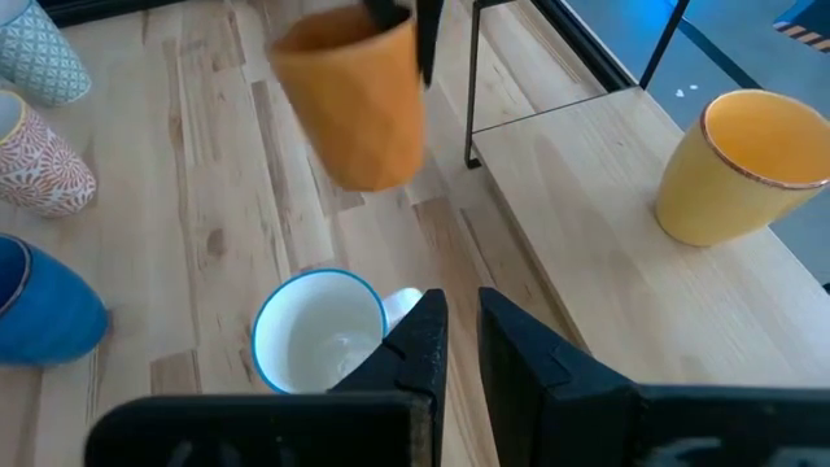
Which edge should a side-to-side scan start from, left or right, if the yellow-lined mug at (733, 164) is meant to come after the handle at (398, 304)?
Left.
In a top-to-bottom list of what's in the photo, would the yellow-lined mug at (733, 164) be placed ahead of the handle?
Yes.
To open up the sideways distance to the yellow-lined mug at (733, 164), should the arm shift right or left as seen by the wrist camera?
Left.
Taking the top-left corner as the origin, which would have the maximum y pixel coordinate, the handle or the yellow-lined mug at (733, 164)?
The handle.
